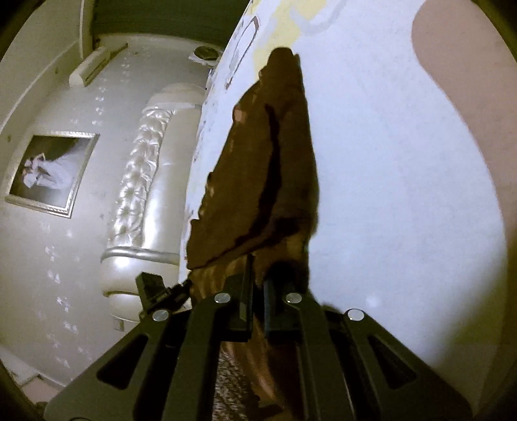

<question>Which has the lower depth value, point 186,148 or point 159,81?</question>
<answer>point 186,148</answer>
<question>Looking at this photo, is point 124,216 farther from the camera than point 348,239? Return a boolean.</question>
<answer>True</answer>
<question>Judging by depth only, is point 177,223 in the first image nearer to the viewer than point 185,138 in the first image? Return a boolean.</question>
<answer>True</answer>
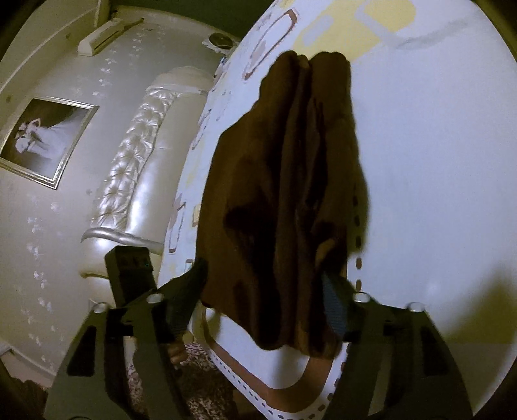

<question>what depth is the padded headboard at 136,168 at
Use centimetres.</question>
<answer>106.6</answer>
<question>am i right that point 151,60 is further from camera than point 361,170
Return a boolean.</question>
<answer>True</answer>
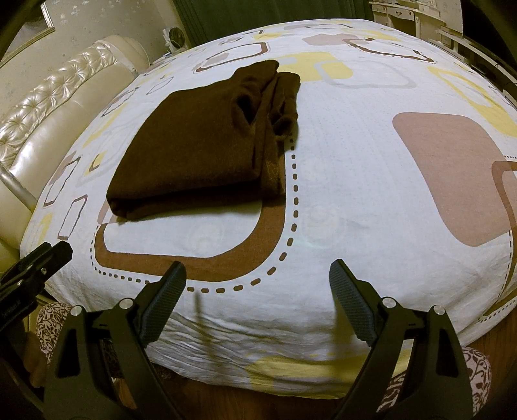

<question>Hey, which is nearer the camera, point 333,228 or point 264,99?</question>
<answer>point 333,228</answer>
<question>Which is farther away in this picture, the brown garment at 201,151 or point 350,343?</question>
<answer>brown garment at 201,151</answer>
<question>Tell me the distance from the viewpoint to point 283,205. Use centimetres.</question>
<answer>15.1</answer>
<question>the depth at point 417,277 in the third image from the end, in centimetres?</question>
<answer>6.2</answer>
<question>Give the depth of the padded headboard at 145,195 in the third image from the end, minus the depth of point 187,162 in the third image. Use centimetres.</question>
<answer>101.4</answer>
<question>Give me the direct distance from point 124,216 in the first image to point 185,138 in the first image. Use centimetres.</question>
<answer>69.8</answer>
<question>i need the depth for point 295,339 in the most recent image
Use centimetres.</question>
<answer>10.4</answer>
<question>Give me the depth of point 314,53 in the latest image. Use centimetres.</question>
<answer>33.2</answer>
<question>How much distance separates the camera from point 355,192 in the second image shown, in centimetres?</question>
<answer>10.6</answer>
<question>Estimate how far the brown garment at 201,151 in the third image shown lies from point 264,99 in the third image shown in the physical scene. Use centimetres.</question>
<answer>8.2</answer>
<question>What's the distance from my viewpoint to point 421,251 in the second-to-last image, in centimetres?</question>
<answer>6.5</answer>
